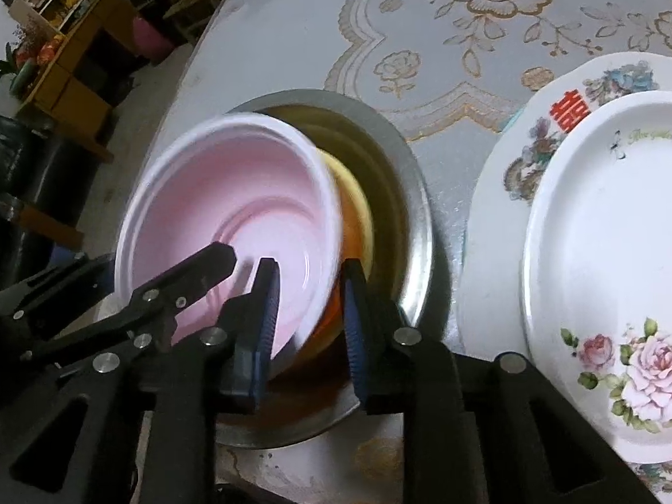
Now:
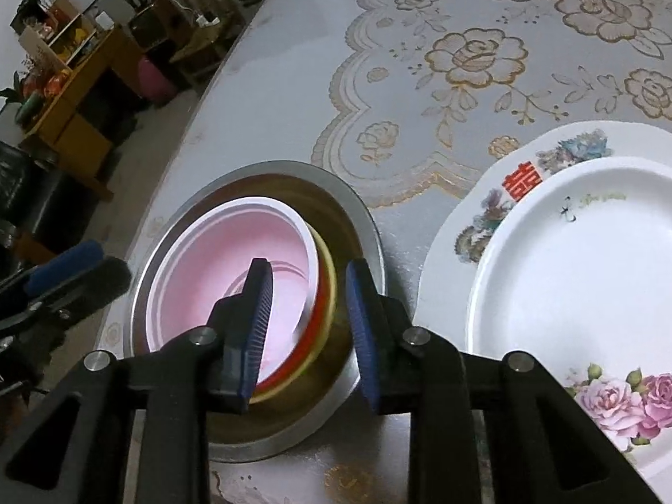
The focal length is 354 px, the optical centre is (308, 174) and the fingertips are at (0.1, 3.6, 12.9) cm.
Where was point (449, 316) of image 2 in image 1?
[505, 263]
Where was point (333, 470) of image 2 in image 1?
[365, 444]
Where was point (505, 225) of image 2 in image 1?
[557, 159]
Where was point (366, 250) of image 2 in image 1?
[406, 185]
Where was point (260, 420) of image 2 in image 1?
[290, 387]
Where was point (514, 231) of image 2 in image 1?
[566, 167]
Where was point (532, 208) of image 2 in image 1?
[584, 141]
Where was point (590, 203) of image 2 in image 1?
[638, 140]
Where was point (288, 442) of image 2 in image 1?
[312, 427]
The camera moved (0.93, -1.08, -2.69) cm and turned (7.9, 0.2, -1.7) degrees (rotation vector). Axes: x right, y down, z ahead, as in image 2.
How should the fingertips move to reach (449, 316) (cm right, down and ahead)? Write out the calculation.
In image 1: (505, 263)
Lens distortion: too large to triangulate
Depth by eye: about 13.3 cm
Right of the camera: about 6.0 cm
Down from the camera: about 6.0 cm
From the fingertips = (right, down, depth) - fingertips = (6.0, 6.0, 13.3) - (0.1, 3.6, 12.9) = (5.9, 2.4, 0.4) cm
If I closed now, would that point be between the fingertips? no
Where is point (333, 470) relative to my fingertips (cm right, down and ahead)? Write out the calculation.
In image 1: (365, 444)
Lens distortion: too large to triangulate
Depth by eye: about 13.9 cm
Right of the camera: about 1.3 cm
Down from the camera: about 15.8 cm
From the fingertips = (right, down, depth) - fingertips = (1.3, 15.8, 13.9) - (0.1, 3.6, 12.9) = (1.2, 12.2, 1.0) cm
If I closed now, would that point be between the fingertips? no
